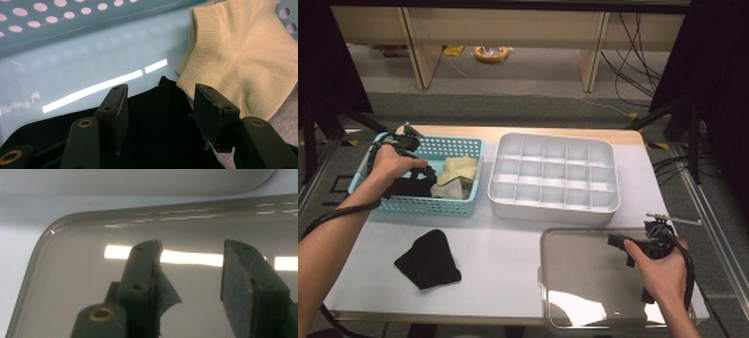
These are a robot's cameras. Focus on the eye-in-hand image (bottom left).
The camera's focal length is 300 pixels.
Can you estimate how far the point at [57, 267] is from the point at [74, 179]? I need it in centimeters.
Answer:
Straight line: 6.6 centimeters.
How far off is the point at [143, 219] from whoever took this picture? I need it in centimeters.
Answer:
Roughly 19.9 centimeters from the viewpoint.
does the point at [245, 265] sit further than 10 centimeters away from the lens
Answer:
no
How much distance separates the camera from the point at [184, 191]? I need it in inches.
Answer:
7.1 inches, roughly.
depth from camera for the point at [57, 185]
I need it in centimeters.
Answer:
21.9 centimeters or so.
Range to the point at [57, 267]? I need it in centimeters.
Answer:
I'd estimate 22.4 centimeters.
